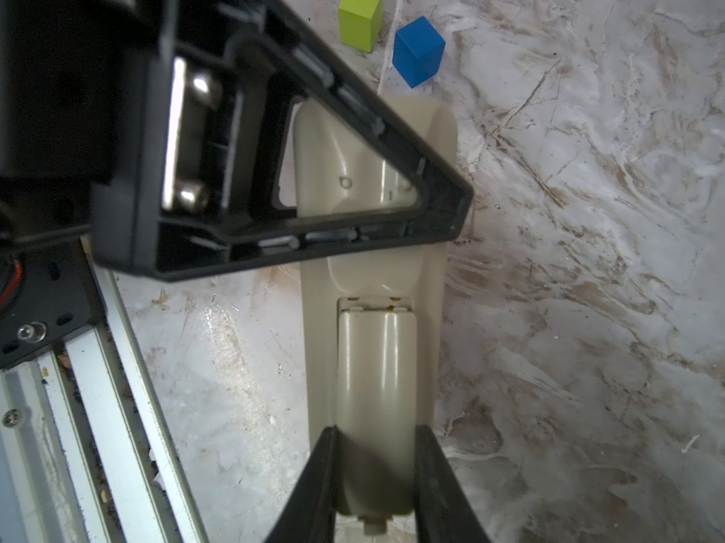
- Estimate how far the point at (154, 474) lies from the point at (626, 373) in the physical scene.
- Around 0.336m, point to point.
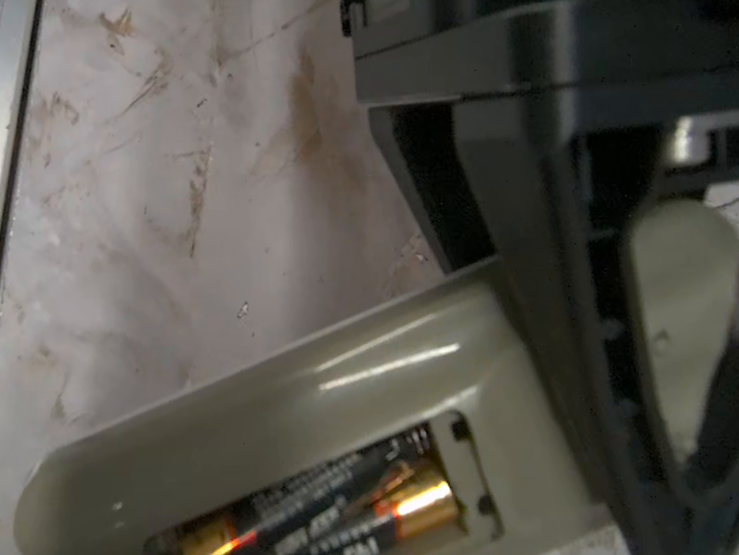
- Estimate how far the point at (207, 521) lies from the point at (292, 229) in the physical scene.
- Around 0.135m, point to point.
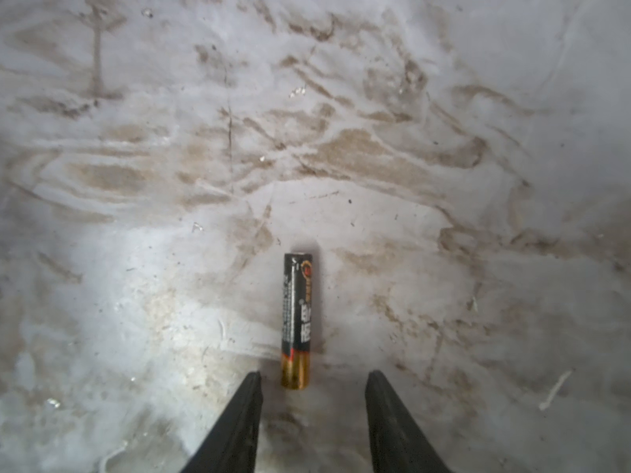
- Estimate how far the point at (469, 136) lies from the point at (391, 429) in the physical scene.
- Around 0.098m, point to point.
